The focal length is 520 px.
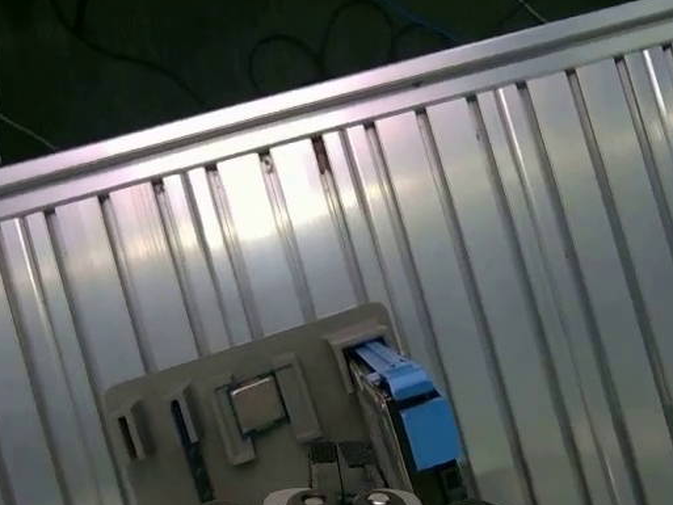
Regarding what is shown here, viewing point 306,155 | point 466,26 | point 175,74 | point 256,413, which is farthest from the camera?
point 466,26

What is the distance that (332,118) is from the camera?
38.4 centimetres

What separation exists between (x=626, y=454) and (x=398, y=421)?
0.27m

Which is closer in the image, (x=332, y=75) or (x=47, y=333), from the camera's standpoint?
(x=47, y=333)

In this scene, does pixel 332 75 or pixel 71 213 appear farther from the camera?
pixel 332 75

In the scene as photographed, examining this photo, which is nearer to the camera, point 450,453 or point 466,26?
point 450,453

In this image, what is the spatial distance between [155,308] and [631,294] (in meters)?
0.36

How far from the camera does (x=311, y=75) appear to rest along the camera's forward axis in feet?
4.07

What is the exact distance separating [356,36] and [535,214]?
0.99 metres

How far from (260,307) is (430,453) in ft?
0.61

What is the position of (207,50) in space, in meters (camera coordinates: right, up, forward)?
(-0.302, 0.473, 1.210)

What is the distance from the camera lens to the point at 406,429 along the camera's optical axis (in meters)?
0.22

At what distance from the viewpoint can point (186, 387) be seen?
1.140 ft

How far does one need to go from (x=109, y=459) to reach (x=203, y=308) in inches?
4.96

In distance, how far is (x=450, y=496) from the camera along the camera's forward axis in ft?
0.73

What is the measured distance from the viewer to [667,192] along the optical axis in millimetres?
409

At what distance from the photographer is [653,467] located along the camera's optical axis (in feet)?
1.30

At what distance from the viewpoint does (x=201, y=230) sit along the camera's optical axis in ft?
1.22

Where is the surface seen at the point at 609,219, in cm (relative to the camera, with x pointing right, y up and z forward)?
(20.5, 2.5, 40.4)

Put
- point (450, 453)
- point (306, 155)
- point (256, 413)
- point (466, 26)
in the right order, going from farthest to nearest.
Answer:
point (466, 26)
point (306, 155)
point (256, 413)
point (450, 453)

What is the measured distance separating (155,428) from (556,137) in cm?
36.2

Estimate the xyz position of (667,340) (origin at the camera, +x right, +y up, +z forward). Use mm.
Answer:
(248, -66, 403)

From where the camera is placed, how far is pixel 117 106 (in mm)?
1181
